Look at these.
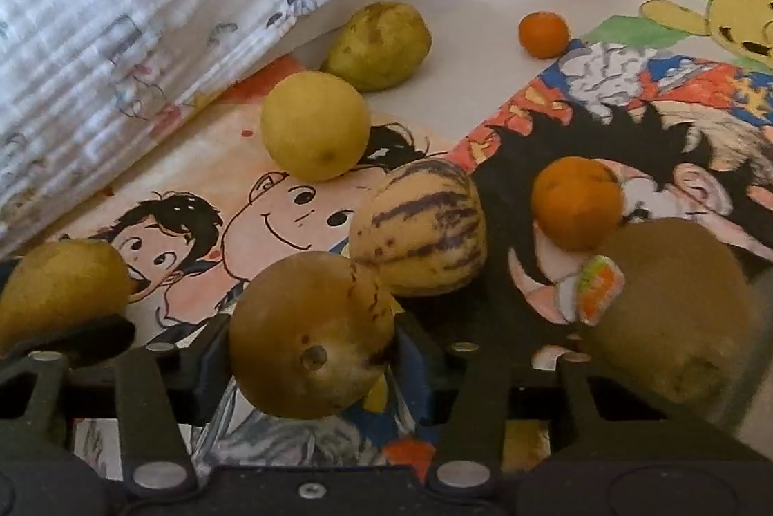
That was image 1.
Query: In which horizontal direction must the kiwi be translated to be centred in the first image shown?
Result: Left.
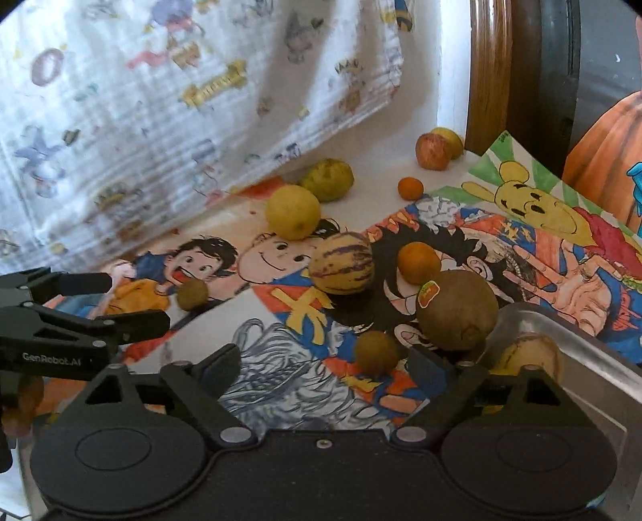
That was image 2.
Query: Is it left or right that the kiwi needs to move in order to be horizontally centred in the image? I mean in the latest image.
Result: Left.
